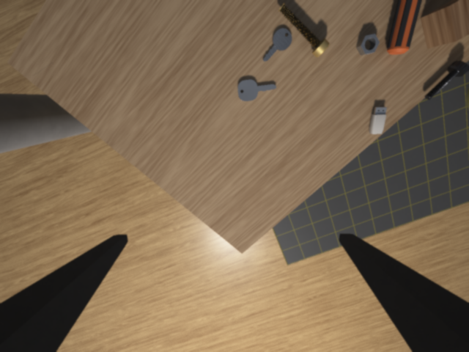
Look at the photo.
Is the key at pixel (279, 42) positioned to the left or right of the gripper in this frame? Right.
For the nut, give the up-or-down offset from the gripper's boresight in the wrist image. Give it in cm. Up 13.8 cm.
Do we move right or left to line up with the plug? Right.
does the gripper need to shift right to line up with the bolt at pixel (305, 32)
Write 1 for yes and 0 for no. 1
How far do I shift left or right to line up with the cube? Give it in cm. Right 22.9 cm.
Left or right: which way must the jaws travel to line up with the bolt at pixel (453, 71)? Right.
